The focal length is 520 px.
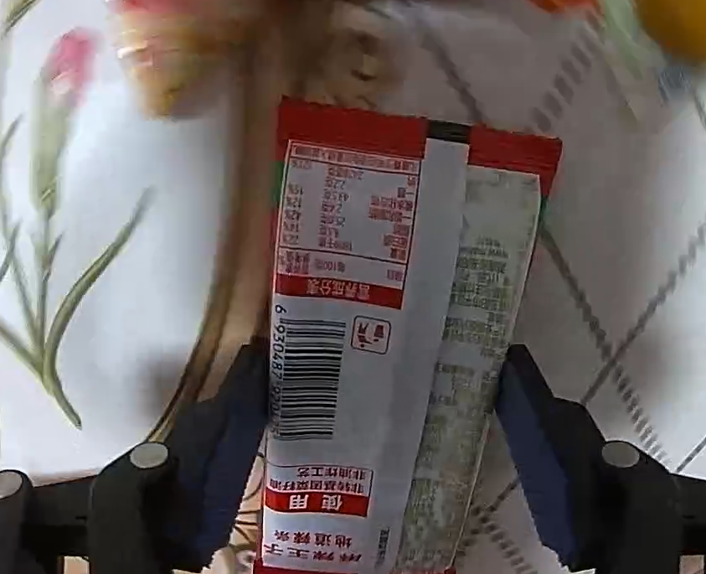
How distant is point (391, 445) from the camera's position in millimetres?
107

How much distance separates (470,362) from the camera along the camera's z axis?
4.03 inches

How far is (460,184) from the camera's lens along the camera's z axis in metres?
0.088

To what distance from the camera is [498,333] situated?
0.100m

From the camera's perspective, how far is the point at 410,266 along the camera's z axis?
0.303 ft

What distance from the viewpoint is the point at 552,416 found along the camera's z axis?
0.270 ft
